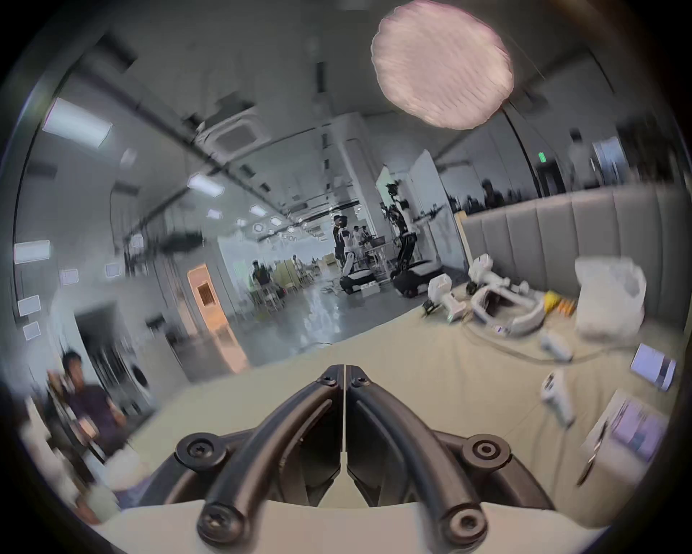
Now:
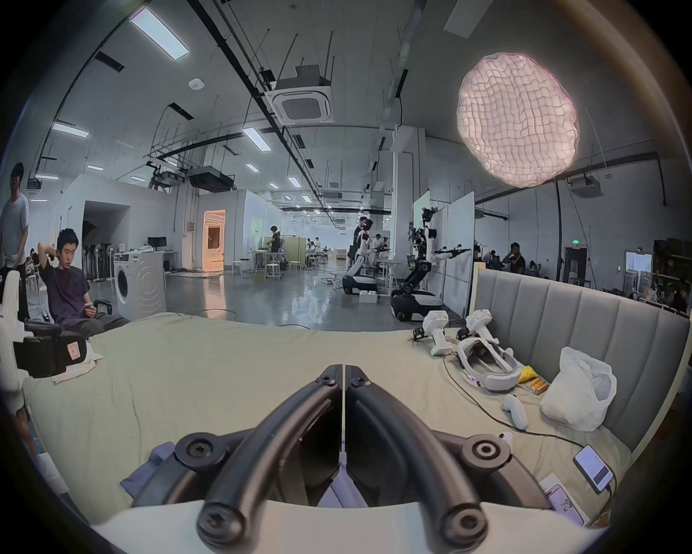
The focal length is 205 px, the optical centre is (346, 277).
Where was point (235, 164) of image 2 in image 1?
[197, 218]
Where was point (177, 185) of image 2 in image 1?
[152, 261]
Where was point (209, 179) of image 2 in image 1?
[179, 242]
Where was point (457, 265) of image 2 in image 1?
[440, 224]
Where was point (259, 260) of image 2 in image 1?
[256, 298]
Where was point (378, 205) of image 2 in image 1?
[344, 199]
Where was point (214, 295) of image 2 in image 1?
[229, 348]
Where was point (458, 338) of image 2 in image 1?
[469, 293]
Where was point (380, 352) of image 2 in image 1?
[399, 339]
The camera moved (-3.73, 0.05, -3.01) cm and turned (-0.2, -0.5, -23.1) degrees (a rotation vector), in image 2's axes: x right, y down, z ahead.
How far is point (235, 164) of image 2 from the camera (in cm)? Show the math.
Same point in image 1: (197, 218)
Lens distortion: too large to triangulate
Depth: about 600.7 cm
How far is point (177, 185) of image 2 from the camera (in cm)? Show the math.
Same point in image 1: (152, 261)
Lens distortion: too large to triangulate
Depth: about 519.6 cm
